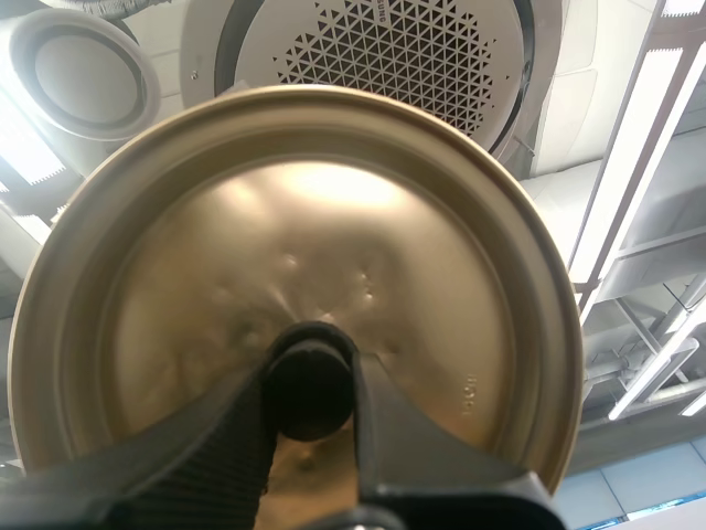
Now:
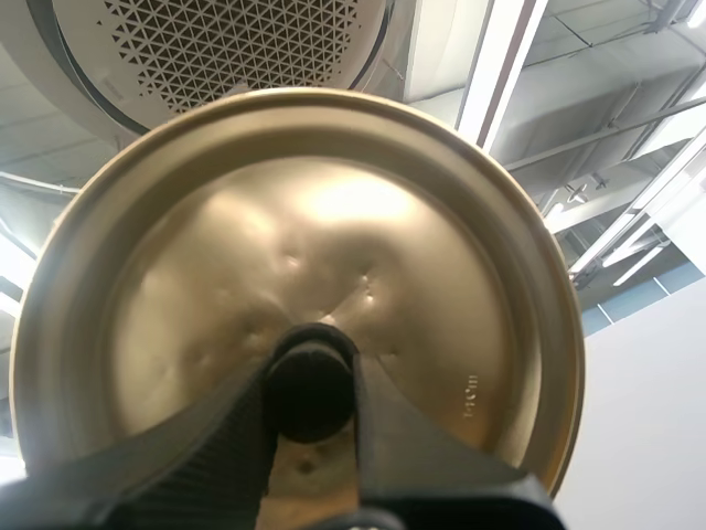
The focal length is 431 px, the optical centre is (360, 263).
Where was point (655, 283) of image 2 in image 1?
out of view
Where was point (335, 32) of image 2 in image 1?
[469, 112]
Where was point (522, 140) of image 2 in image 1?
[670, 215]
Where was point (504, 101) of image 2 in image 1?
[649, 173]
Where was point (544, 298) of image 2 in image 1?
moved
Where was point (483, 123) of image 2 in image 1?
[625, 193]
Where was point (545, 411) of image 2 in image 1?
moved
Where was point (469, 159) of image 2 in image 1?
moved
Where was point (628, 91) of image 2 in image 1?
out of view
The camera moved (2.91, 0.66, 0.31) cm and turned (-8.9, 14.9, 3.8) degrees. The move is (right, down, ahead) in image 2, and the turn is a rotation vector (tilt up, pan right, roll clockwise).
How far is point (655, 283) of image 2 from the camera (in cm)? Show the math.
In image 1: out of view, so can't triangulate
Depth ≈ 459.5 cm
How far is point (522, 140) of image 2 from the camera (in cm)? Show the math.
In image 1: (670, 215)
Lens distortion: small
Corrected for the turn = (670, 215) rotated by (8.9, -14.9, -3.8) degrees = (525, 141)
Shift in x = 525 − 522 = 3 px, too small to triangulate
Depth ≈ 250.3 cm
